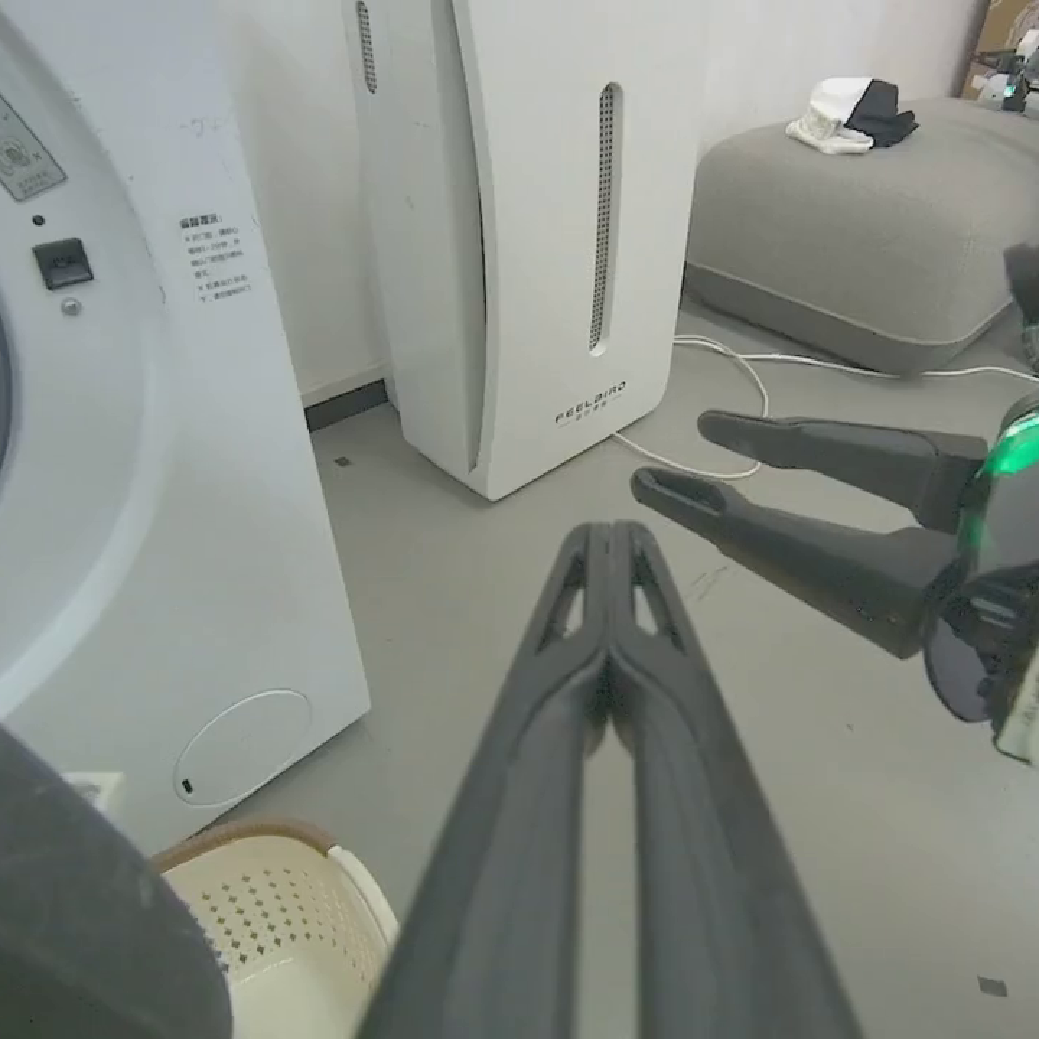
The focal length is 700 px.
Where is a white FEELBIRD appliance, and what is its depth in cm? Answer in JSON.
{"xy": [524, 95], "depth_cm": 65.8}
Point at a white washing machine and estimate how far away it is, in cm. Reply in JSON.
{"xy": [5, 420], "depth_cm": 35.9}
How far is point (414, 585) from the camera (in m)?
0.829
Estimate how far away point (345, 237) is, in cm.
98.1
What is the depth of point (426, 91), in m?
0.676
